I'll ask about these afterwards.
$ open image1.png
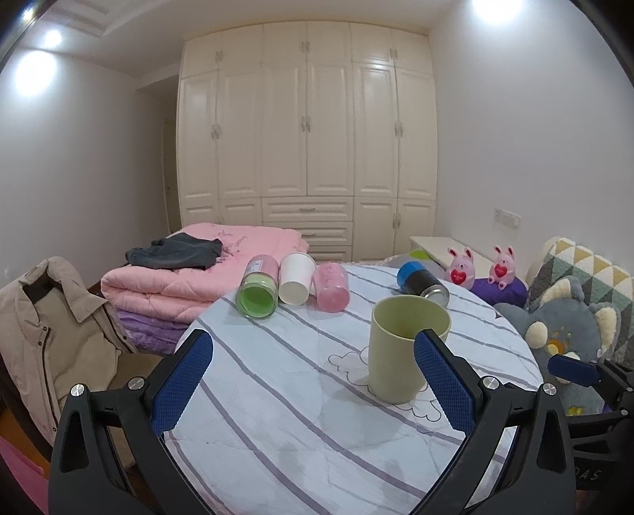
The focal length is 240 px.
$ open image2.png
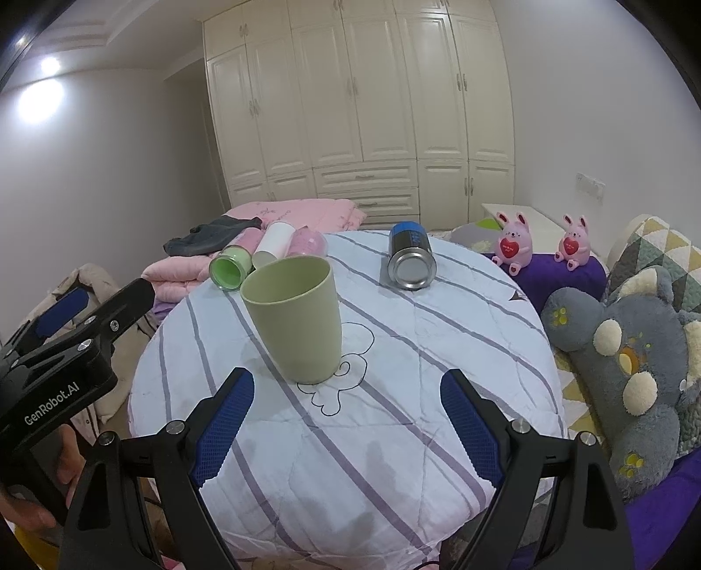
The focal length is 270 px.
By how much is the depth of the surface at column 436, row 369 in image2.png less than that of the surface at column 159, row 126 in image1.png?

250 cm.

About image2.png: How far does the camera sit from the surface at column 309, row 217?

131 cm.

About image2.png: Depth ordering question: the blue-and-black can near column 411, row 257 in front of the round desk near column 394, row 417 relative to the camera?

Nope.

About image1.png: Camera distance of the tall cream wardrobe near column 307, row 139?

184 cm.

